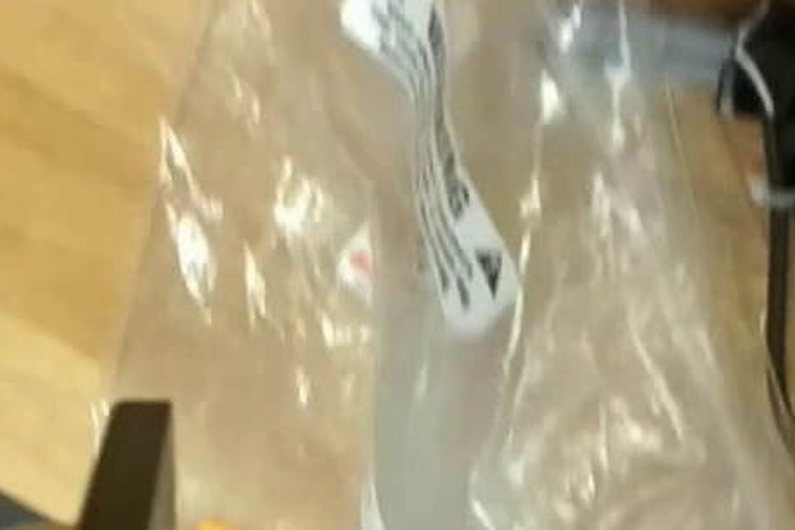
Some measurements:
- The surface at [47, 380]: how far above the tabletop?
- It's 0.0 inches up.
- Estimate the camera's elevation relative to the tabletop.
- The camera is at 11.1 inches.
